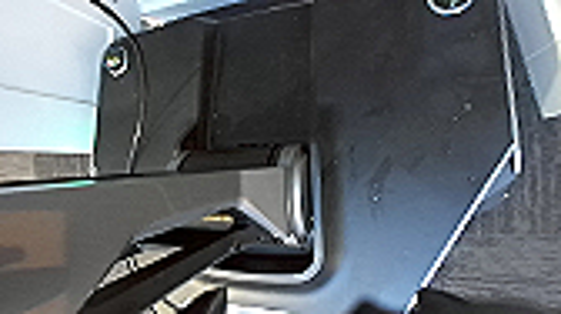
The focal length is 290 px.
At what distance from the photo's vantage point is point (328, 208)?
38.6 centimetres

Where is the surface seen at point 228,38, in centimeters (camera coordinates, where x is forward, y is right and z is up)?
(52.5, -7.9, 21.9)

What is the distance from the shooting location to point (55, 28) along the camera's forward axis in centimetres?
56.5

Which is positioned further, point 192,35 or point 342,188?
point 192,35

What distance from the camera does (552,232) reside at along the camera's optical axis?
56.6cm

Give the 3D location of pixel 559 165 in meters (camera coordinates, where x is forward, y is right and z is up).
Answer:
(0.560, 0.555, -0.011)

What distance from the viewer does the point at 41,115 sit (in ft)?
1.763

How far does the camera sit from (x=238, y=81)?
0.496 m

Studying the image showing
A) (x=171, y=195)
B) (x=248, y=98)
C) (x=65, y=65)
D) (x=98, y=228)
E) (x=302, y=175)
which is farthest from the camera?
(x=65, y=65)

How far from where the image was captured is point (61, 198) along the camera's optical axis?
110 millimetres

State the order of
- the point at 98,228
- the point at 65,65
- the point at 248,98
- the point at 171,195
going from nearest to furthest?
the point at 98,228, the point at 171,195, the point at 248,98, the point at 65,65

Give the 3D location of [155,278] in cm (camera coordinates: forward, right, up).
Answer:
(16.3, -6.6, -6.7)

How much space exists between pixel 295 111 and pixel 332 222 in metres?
0.174

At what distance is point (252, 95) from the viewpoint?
48.1cm

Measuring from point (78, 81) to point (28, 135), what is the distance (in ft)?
0.503

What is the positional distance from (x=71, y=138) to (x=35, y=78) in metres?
0.124

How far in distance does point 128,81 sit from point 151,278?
1.542ft

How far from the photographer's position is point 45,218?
10.4 cm

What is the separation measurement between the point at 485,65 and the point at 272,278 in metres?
0.375

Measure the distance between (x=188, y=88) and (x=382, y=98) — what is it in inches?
12.08

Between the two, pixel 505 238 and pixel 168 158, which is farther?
pixel 505 238

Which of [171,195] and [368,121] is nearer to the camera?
[171,195]

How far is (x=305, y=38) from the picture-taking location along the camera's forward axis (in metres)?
0.472
